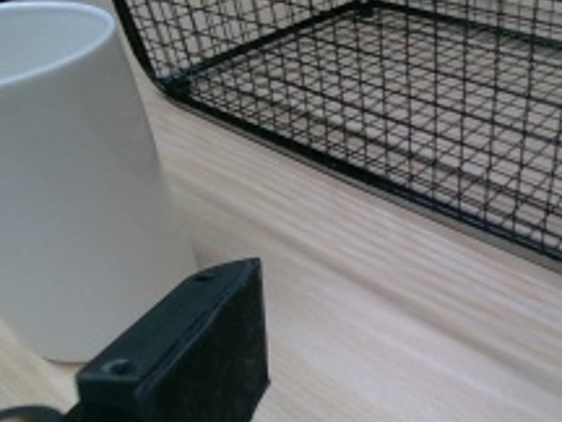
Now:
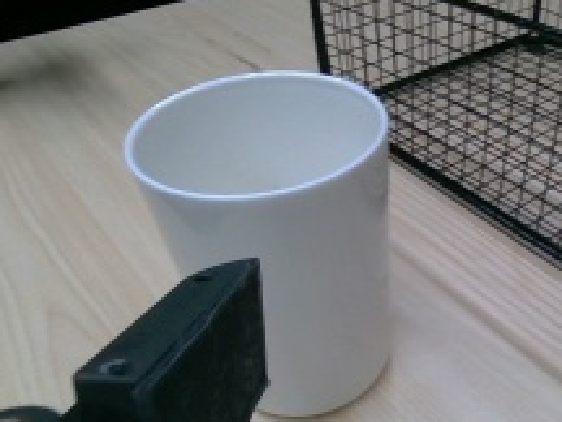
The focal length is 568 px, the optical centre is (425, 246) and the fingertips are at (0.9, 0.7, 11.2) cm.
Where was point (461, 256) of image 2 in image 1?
[280, 198]
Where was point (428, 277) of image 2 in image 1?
[245, 220]
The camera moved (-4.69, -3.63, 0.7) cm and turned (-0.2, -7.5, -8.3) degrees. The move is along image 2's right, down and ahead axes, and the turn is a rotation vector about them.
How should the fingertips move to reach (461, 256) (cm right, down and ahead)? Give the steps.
Same point in image 1: (280, 198)
Lens distortion: small
Corrected for the turn = (280, 198) rotated by (0.2, 7.5, 8.3) degrees = (365, 182)
Disparity in x = 365 − 461 = -96 px
Pixels from centre = 365 − 425 = -60 px
Depth = (focal length × move right − pixels from centre × move ahead) / disparity = (568 × (-4.69) − (-60) × 0.7) / (-96) = (-2663.92 − (-42)) / (-96) = -2621.92 / (-96) = 27.3 cm
Right of the camera = (x − centre x) × depth / focal length = (461 − 425) × 27.3 / 568 = 1.7 cm
Down from the camera = (y − centre y) × depth / focal length = (256 − 246) × 27.3 / 568 = 0.5 cm
From the fingertips = (right, down, depth) − fingertips = (1.7, 0.5, 27.3) − (0.9, 0.7, 11.2) = (0.8, -0.2, 16.1) cm
Between the fingers? no
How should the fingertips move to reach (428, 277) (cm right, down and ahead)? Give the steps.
Same point in image 1: (245, 220)
Lens distortion: small
Corrected for the turn = (245, 220) rotated by (0.2, 7.5, 8.3) degrees = (329, 199)
Disparity in x = 329 − 428 = -99 px
Pixels from centre = 329 − 425 = -96 px
Depth = (focal length × move right − pixels from centre × move ahead) / disparity = (568 × (-4.69) − (-96) × 0.7) / (-99) = (-2663.92 − (-67.2)) / (-99) = -2596.72 / (-99) = 26.2 cm
Right of the camera = (x − centre x) × depth / focal length = (428 − 425) × 26.2 / 568 = 0.1 cm
Down from the camera = (y − centre y) × depth / focal length = (277 − 246) × 26.2 / 568 = 1.4 cm
From the fingertips = (right, down, depth) − fingertips = (0.1, 1.4, 26.2) − (0.9, 0.7, 11.2) = (-0.8, 0.7, 15.0) cm
Between the fingers? no
